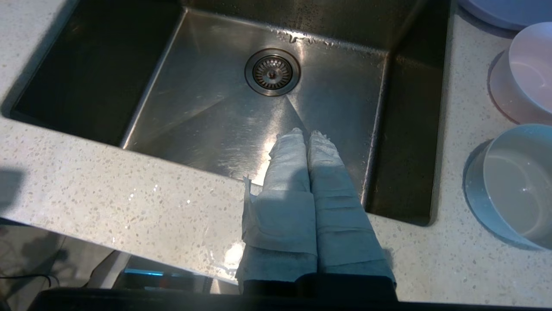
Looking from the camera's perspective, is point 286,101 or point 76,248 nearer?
point 286,101

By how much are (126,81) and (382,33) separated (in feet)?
1.664

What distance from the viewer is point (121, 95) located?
502 millimetres

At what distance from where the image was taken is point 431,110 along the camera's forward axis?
358mm

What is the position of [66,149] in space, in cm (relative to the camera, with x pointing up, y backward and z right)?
(0.7, -30.1, -23.0)

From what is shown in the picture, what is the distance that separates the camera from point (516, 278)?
0.865 ft

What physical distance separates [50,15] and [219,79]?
0.934 feet

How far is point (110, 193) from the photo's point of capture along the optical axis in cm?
28.7

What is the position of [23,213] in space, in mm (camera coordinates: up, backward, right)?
(-58, -280, -258)

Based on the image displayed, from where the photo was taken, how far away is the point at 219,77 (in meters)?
0.587

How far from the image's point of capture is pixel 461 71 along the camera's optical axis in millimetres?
340

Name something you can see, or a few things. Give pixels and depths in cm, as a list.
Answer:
- whitish bowl [513, 189]: 28.7 cm
- sink [242, 112]: 56.2 cm
- pink dish [524, 73]: 31.4 cm

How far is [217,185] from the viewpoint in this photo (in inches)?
11.45

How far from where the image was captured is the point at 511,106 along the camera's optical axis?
30.6 cm

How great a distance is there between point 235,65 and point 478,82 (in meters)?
0.435

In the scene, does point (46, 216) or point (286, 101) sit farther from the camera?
point (286, 101)

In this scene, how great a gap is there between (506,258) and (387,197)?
166mm

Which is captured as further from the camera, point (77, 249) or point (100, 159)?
point (77, 249)
